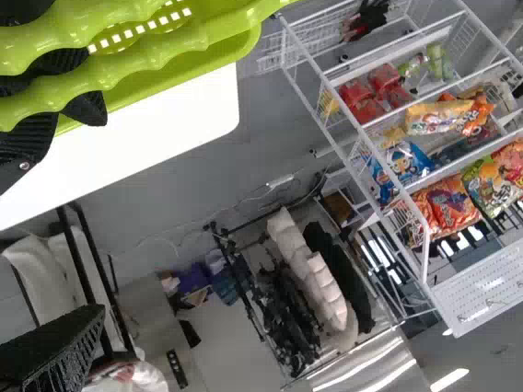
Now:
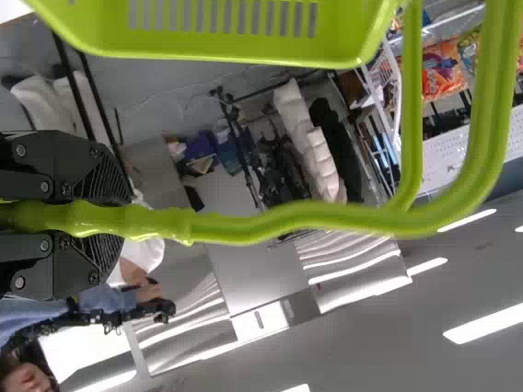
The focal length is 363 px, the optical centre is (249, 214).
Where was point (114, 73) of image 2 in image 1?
[110, 222]
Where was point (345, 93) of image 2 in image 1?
[335, 214]
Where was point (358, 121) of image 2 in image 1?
[350, 239]
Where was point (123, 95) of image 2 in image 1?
[118, 241]
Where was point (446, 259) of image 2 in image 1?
[467, 370]
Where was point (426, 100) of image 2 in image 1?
[445, 234]
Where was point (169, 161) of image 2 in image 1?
[163, 297]
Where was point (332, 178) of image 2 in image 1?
[339, 303]
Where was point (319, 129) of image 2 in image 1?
[318, 254]
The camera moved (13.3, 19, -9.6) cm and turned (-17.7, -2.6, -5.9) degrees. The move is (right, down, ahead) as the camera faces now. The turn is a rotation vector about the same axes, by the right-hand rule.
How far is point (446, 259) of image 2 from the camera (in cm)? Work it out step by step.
Same point in image 1: (467, 370)
Lens distortion: small
Without the rotation = (467, 370) rotated by (17.7, 2.6, 5.9) degrees = (459, 272)
Disparity in x = 459 - 446 = 13 px
Pixels from centre = 459 - 249 = 210 px
Depth = (focal length * move right - pixels from centre * move ahead) / disparity = (363 * 13.3 - 210 * (-9.6)) / 13 = (4827.9 - (-2016)) / 13 = 6843.9 / 13 = 526.5 cm
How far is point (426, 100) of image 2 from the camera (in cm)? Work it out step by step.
Same point in image 1: (445, 234)
Lens distortion: small
Without the rotation = (445, 234) rotated by (17.7, 2.6, 5.9) degrees = (474, 141)
Disparity in x = 474 - 426 = 48 px
Pixels from centre = 474 - 249 = 225 px
Depth = (focal length * move right - pixels from centre * move ahead) / disparity = (363 * 13.3 - 225 * (-9.6)) / 48 = (4827.9 - (-2160)) / 48 = 6987.9 / 48 = 145.6 cm
